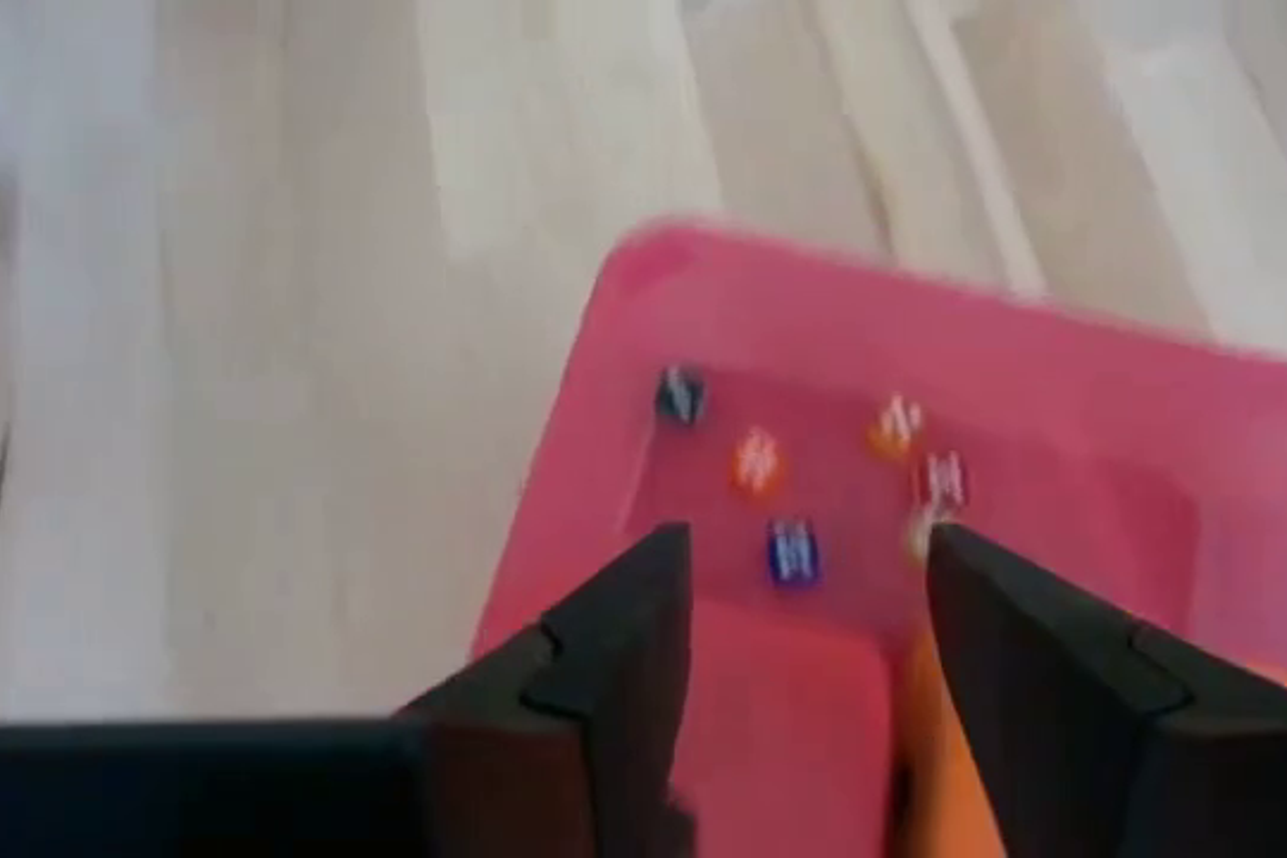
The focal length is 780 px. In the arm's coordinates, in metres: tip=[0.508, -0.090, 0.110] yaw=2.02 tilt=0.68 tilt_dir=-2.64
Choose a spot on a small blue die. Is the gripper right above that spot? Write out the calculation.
Small blue die: at (790, 535)
Going straight down, the gripper lands at: (802, 623)
Error right in the picture ≈ -0.003 m
Error up in the picture ≈ 0.026 m
Picture right, in the arm's axes = (cos(yaw), sin(yaw)) = (cos(2.02), sin(2.02)) = (-0.434, 0.901)
Picture up, in the arm's axes = (-sin(yaw), cos(yaw)) = (-0.901, -0.434)
Move = error right * picture right + error up * picture up = -0.003 * (-0.434, 0.901) + 0.026 * (-0.901, -0.434) = (-0.022, -0.014) m
New position = tip + move = (0.508, -0.090) + (-0.022, -0.014) = (0.486, -0.104) m
Distance to move = sqrt((-0.022)^2 + (-0.014)^2) = 0.026 m
Lined up (within 0.02 m)? 0.026 >= 0.02, so no
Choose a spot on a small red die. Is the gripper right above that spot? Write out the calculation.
Small red die: at (937, 468)
Going straight down, the gripper lands at: (802, 623)
Error right in the picture ≈ 0.042 m
Error up in the picture ≈ 0.046 m
Picture right, in the arm's axes = (cos(yaw), sin(yaw)) = (cos(2.02), sin(2.02)) = (-0.434, 0.901)
Picture up, in the arm's axes = (-sin(yaw), cos(yaw)) = (-0.901, -0.434)
Move = error right * picture right + error up * picture up = 0.042 * (-0.434, 0.901) + 0.046 * (-0.901, -0.434) = (-0.060, 0.018) m
New position = tip + move = (0.508, -0.090) + (-0.060, 0.018) = (0.448, -0.072) m
Distance to move = sqrt((-0.060)^2 + 0.018^2) = 0.063 m
Lined up (within 0.02 m)? 0.063 >= 0.02, so no
